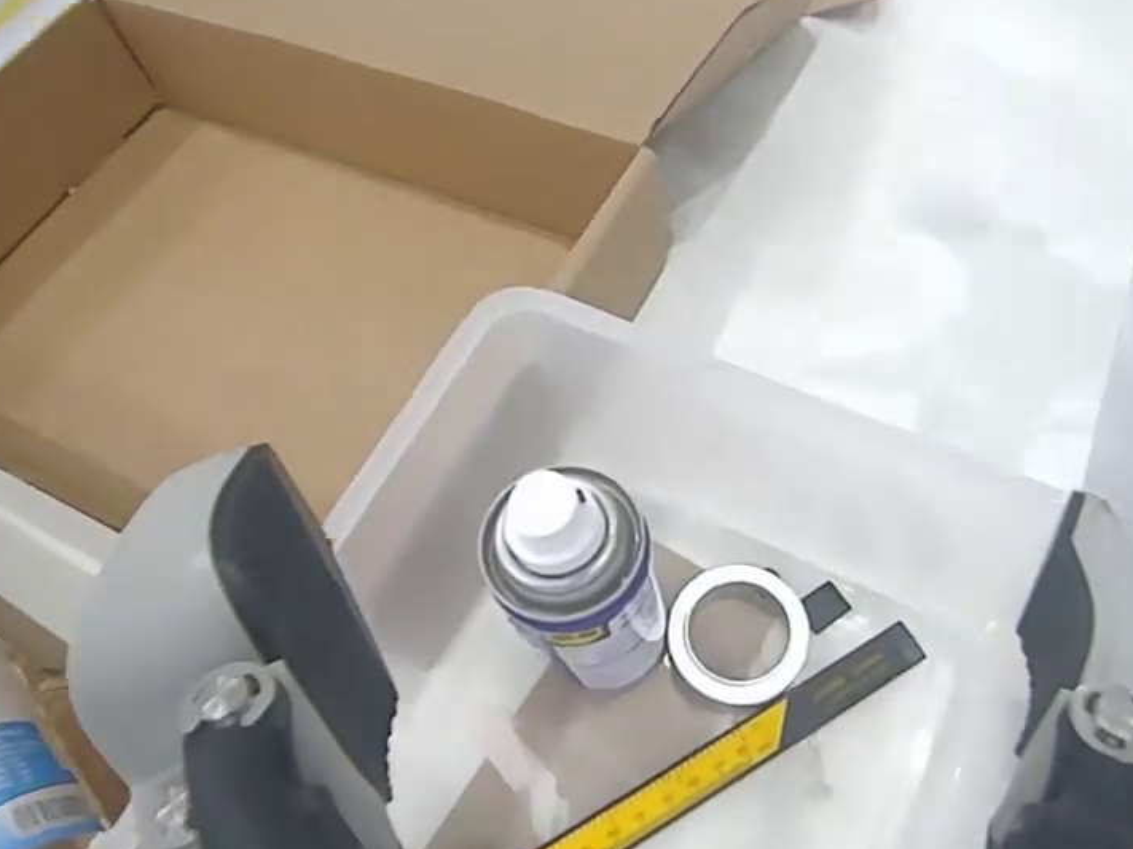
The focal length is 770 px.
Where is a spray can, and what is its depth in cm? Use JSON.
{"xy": [569, 580], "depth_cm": 18.7}
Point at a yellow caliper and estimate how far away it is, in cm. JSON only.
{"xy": [693, 773], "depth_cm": 25.1}
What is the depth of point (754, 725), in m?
0.259
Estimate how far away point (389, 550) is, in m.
0.220
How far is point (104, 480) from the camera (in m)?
0.316
